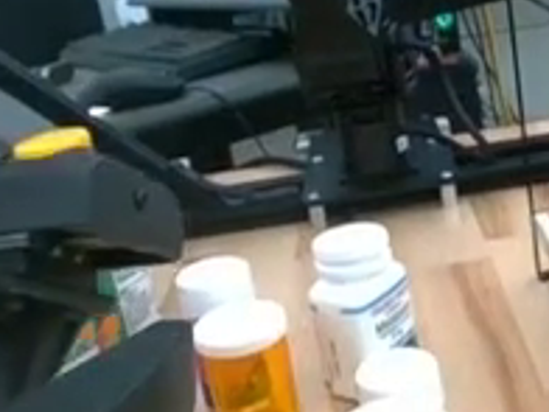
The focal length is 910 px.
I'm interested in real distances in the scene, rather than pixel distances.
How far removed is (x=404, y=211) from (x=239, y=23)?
22.16 inches

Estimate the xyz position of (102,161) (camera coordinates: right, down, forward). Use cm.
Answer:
(-4.1, -1.1, 22.7)

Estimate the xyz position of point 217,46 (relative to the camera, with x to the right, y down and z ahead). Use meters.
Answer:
(-0.067, -0.197, 1.132)

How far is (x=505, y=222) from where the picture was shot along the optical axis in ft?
2.162

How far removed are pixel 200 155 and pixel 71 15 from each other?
361.4 centimetres

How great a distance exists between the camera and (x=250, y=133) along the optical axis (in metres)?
0.992

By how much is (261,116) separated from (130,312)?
0.504m

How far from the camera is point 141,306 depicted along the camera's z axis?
1.742 feet

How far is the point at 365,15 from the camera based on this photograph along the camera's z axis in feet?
2.211

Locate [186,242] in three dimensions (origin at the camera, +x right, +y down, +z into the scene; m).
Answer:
(-0.070, 0.030, 0.757)

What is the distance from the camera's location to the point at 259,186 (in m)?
0.798

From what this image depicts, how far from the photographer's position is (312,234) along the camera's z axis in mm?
720

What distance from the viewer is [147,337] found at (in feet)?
0.331

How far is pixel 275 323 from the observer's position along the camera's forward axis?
0.426 metres

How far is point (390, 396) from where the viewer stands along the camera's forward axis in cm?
34.3
